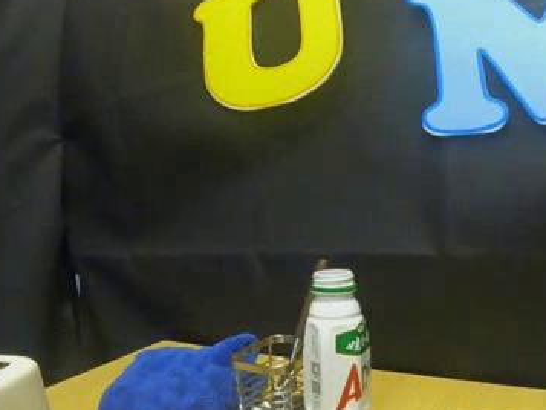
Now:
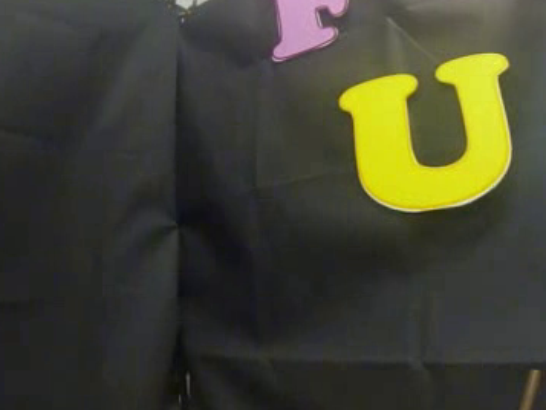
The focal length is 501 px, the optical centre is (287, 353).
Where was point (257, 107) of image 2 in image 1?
[127, 25]
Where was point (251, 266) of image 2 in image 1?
[117, 173]
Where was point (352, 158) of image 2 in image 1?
[201, 64]
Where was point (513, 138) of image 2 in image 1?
[345, 35]
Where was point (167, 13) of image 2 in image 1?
out of view
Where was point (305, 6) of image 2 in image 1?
out of view
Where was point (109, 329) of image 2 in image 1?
out of view
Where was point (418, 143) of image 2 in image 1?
[258, 45]
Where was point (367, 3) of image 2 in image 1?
out of view
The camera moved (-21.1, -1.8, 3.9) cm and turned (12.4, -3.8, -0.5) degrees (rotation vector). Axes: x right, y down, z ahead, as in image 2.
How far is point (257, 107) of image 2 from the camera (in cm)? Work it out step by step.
Same point in image 1: (127, 25)
Lens distortion: too large to triangulate
Estimated depth ≈ 94.3 cm
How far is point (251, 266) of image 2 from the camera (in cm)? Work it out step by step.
Same point in image 1: (117, 173)
Lens distortion: too large to triangulate
Estimated depth ≈ 98.8 cm
